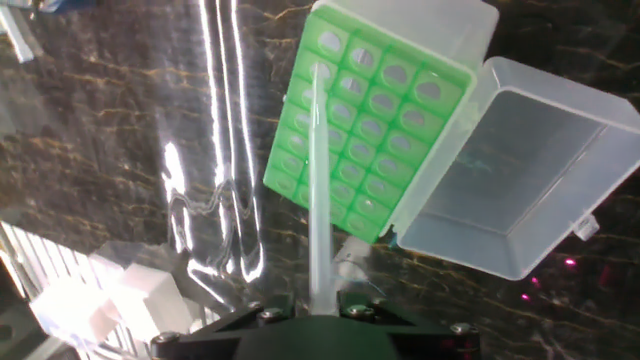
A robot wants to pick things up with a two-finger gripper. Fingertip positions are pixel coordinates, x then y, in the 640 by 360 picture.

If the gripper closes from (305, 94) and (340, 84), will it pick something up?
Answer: Yes

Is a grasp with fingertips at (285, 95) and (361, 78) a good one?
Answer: Yes

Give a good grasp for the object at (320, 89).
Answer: [[300, 91], [342, 80]]

